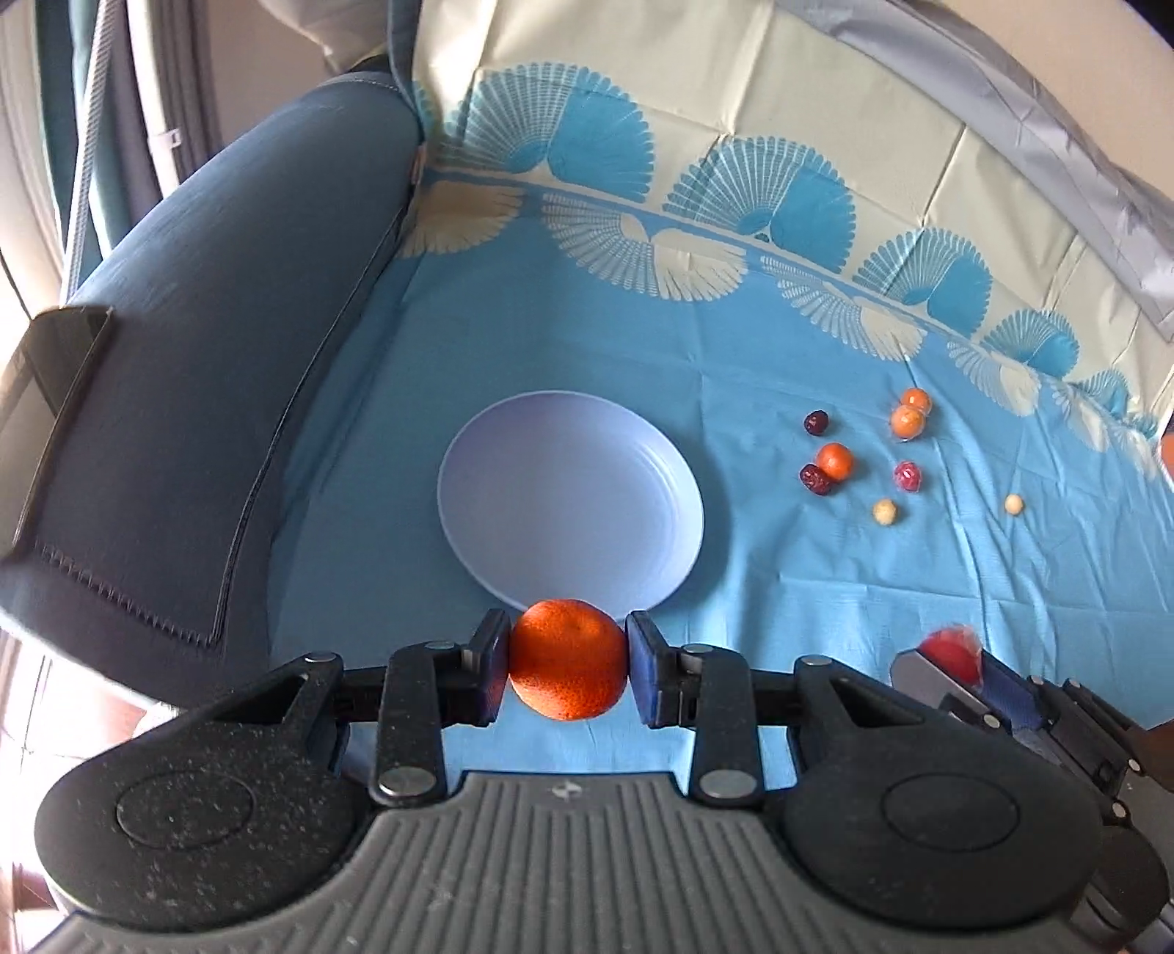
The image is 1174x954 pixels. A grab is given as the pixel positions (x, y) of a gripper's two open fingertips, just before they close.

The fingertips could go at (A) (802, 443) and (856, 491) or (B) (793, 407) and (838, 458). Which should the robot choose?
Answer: A

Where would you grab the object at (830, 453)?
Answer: [[806, 441], [850, 496]]

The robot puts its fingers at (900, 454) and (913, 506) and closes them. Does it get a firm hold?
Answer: Yes

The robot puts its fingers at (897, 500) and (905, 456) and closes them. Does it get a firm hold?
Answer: Yes

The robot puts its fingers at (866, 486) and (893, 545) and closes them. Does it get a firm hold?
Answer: Yes

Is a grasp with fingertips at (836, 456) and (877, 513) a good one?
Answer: No

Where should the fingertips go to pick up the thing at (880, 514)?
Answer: [[857, 485], [896, 549]]

